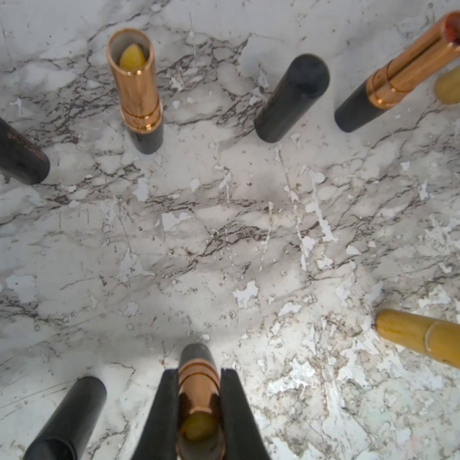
**Question:** Would the black cap seen at x=306, y=79 make it through a 4 cm-wide passage?
**Answer:** yep

